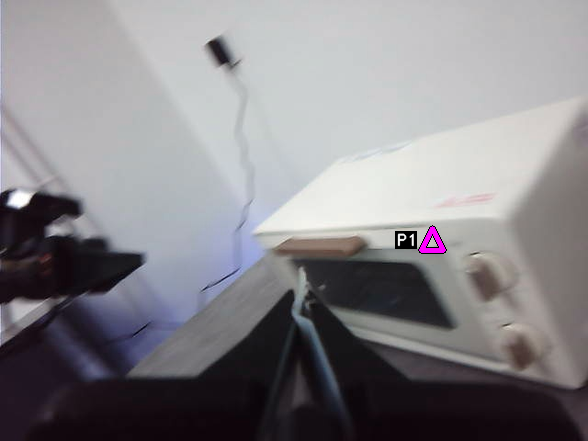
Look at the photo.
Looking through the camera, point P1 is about 0.344 metres away.
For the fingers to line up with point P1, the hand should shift 0.109 metres right.
